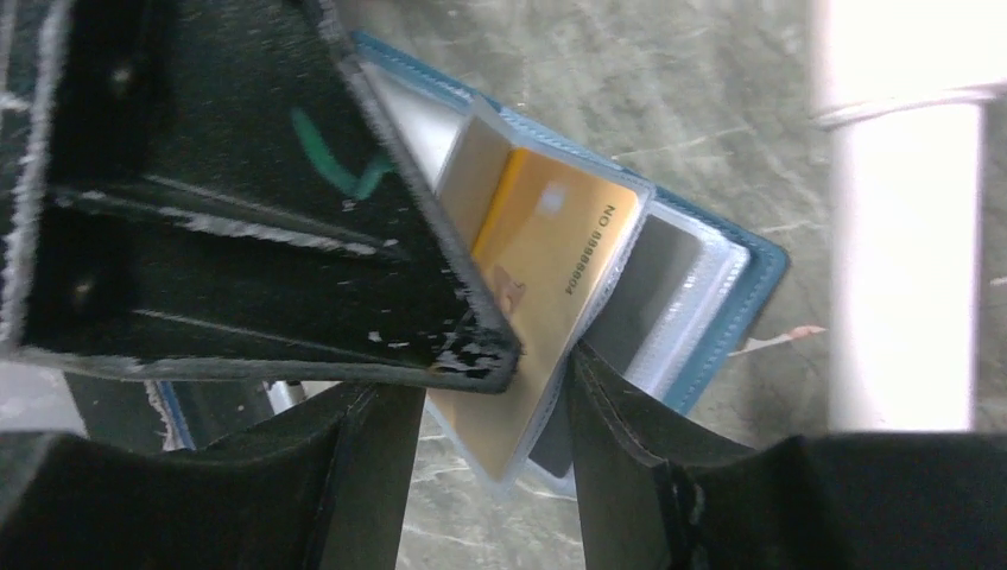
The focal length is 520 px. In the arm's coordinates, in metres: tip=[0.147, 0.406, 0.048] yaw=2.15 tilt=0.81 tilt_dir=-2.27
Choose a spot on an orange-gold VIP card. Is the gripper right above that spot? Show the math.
Orange-gold VIP card: pixel (557, 228)
Where the gripper would land: (527, 325)
Gap right in the image ≈ 0.019 m
Gap up in the image ≈ 0.034 m
Image right, in the arm's axes = (cos(yaw), sin(yaw)) = (cos(2.15), sin(2.15)) = (-0.547, 0.837)
Image up, in the arm's axes = (-sin(yaw), cos(yaw)) = (-0.837, -0.547)
Move = gap right × image right + gap up × image up = 0.019 × (-0.547, 0.837) + 0.034 × (-0.837, -0.547) = (-0.039, -0.003) m
Target = tip + move = (0.147, 0.406) + (-0.039, -0.003) = (0.108, 0.403) m
Distance to move = √((-0.039)² + (-0.003)²) = 0.039 m
Lined up (within 0.02 m)? 0.039 ≥ 0.02, so no
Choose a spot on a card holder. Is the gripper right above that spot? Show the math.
Card holder: pixel (701, 273)
Where the gripper would land: (527, 325)
Gap right in the image ≈ 0.056 m
Gap up in the image ≈ 0.022 m
Image right, in the arm's axes = (cos(yaw), sin(yaw)) = (cos(2.15), sin(2.15)) = (-0.547, 0.837)
Image up, in the arm's axes = (-sin(yaw), cos(yaw)) = (-0.837, -0.547)
Move = gap right × image right + gap up × image up = 0.056 × (-0.547, 0.837) + 0.022 × (-0.837, -0.547) = (-0.049, 0.035) m
Target = tip + move = (0.147, 0.406) + (-0.049, 0.035) = (0.098, 0.441) m
Distance to move = √((-0.049)² + 0.035²) = 0.060 m
Lined up (within 0.02 m)? 0.060 ≥ 0.02, so no
